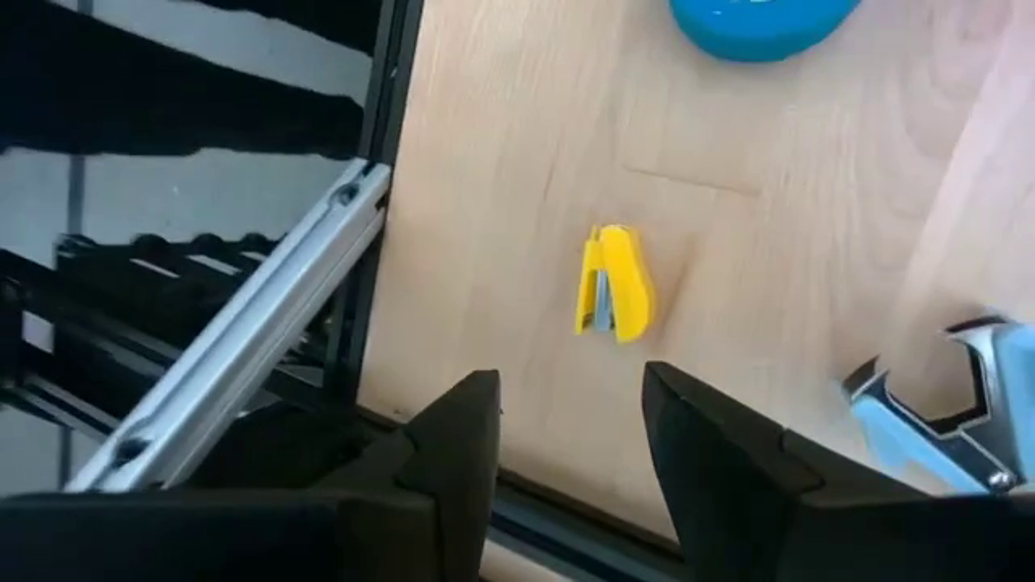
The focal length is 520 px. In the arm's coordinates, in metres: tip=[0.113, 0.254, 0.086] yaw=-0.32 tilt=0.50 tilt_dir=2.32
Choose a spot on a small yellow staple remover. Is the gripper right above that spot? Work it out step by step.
Small yellow staple remover: pixel (615, 283)
Where the gripper would land: (646, 324)
Offset right in the image ≈ -0.011 m
Offset up in the image ≈ 0.013 m
Image right, in the arm's axes = (cos(yaw), sin(yaw)) = (cos(-0.32), sin(-0.32)) = (0.949, -0.315)
Image up, in the arm's axes = (-sin(yaw), cos(yaw)) = (0.315, 0.949)
Move = offset right × image right + offset up × image up = -0.011 × (0.949, -0.315) + 0.013 × (0.315, 0.949) = (-0.006, 0.016) m
Goal = tip + move = (0.113, 0.254) + (-0.006, 0.016) = (0.107, 0.270) m
Length of the move = √((-0.006)² + 0.016²) = 0.017 m
Lined up (within 0.02 m)? 0.017 < 0.02, so yes
